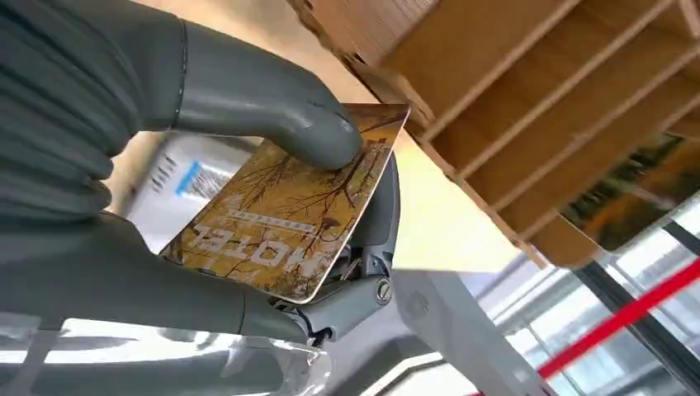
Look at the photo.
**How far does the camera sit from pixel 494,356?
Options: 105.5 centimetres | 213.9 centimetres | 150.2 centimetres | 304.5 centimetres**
105.5 centimetres

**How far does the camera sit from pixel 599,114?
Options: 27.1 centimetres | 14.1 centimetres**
14.1 centimetres

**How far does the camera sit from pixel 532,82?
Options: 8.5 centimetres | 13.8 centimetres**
13.8 centimetres

